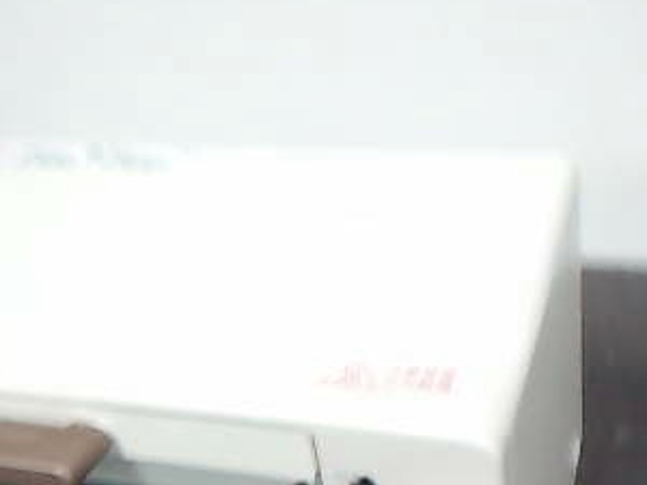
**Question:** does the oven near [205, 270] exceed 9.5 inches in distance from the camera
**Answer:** Yes

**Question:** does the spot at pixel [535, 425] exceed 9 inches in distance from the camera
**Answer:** Yes

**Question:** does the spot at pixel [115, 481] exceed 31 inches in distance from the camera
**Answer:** No

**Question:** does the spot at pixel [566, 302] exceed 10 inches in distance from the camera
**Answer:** Yes

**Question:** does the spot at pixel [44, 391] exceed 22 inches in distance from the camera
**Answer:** No

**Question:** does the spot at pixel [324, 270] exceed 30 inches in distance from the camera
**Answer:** No

